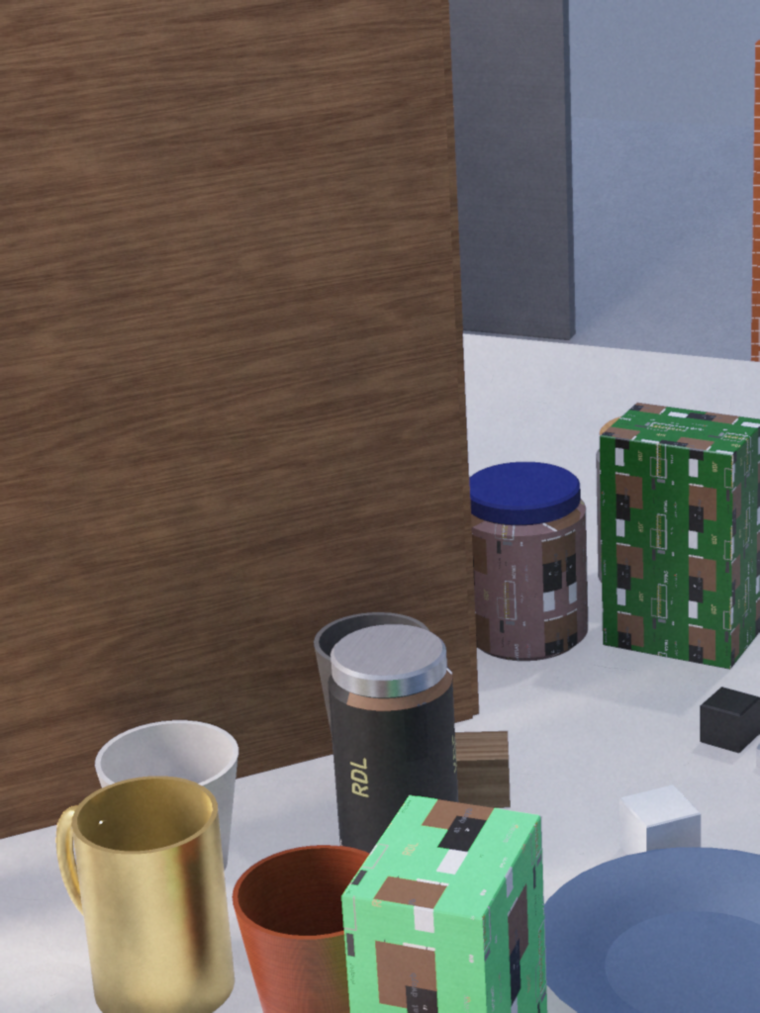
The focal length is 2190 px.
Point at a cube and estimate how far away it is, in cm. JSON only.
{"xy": [729, 719], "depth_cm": 140.4}
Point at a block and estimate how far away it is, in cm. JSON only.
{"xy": [658, 821], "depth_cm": 127.8}
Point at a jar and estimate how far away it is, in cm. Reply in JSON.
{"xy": [389, 727], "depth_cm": 124.7}
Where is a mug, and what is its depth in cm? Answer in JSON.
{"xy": [150, 894], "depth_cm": 114.9}
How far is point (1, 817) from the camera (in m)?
1.361
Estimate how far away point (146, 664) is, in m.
1.361
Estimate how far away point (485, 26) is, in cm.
415.2
